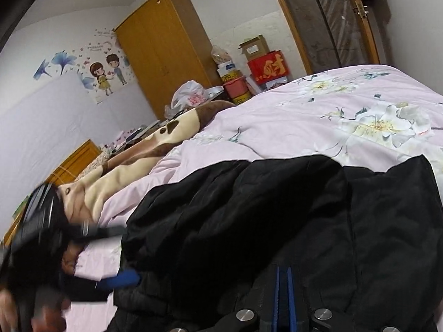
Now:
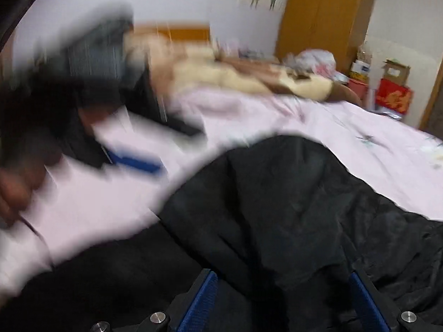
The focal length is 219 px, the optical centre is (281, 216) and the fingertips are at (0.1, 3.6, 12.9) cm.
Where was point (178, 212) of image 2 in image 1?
[121, 295]
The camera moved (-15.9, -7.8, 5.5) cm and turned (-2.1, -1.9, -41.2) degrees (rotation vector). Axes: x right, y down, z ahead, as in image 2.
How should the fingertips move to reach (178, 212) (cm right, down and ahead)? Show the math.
Same point in image 1: (121, 295)
Lens distortion: too large to triangulate
Depth by eye ≈ 23.4 cm
Right of the camera ≈ -11.9 cm
Down from the camera ≈ -0.5 cm
Offset = (right, down, depth) − fingertips = (-11.9, -0.5, 23.4) − (0.1, 3.6, 12.9) = (-12.0, -4.1, 10.5) cm
Between the fingers? no
